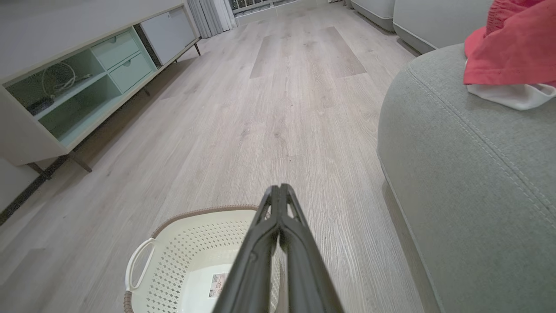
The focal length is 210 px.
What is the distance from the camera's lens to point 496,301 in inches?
8.06

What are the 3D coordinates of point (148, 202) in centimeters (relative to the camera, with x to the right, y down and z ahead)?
(-50.5, 17.7, 84.7)

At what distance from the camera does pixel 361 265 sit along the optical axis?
49.4 cm

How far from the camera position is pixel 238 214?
1.697 ft

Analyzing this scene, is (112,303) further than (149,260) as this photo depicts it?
Yes

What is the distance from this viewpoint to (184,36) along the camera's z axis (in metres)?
2.235

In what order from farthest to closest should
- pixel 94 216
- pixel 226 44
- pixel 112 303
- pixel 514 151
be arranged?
pixel 226 44
pixel 94 216
pixel 112 303
pixel 514 151

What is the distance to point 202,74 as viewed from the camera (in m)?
2.025

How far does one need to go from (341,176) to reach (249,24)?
12.206 feet

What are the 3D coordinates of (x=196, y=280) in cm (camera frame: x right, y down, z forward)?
(-20.8, 31.7, 55.4)

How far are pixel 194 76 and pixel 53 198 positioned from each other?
1.423 meters

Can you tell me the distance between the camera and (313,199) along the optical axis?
0.666 metres

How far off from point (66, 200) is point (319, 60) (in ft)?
5.553

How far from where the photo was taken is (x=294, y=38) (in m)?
2.205

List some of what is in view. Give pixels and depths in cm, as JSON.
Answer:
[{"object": "basket", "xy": [182, 261], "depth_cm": 55.7}, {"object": "clothing", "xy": [508, 56], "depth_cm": 22.2}, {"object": "low white cabinet", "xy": [64, 91], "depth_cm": 111.7}]

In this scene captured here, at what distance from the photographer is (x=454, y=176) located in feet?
0.871

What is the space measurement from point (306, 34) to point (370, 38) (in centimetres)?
78.3

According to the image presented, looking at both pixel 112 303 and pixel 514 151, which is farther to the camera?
pixel 112 303
